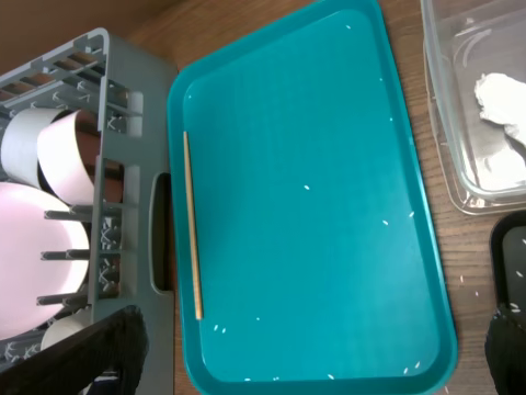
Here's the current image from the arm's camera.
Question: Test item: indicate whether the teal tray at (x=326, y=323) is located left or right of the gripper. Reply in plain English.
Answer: The teal tray at (x=326, y=323) lies to the gripper's right.

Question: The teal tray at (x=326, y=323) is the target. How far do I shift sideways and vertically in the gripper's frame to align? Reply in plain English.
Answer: To center the teal tray at (x=326, y=323) on the tool axis, the gripper moves 1.0 cm to the right and 19.3 cm down.

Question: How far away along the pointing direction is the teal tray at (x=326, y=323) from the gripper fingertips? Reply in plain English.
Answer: Measured along the approach axis, the fingertips are short of the teal tray at (x=326, y=323) by 20.0 cm.

